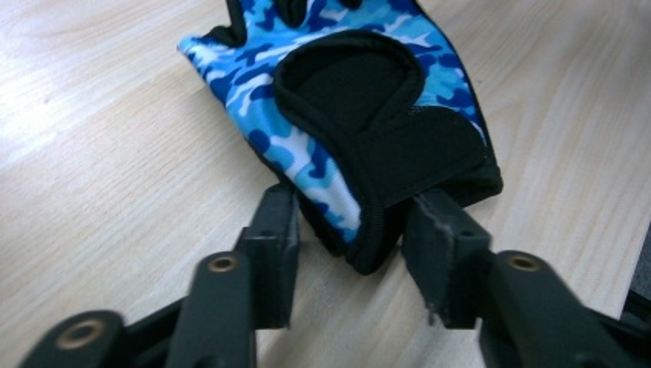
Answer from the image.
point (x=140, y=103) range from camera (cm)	13.6
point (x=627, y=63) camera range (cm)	17.1
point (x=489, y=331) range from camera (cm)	6.7
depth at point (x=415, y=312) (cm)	10.3
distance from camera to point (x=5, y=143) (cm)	12.2
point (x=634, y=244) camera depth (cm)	11.9
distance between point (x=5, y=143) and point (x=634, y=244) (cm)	23.3
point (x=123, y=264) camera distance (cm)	10.4
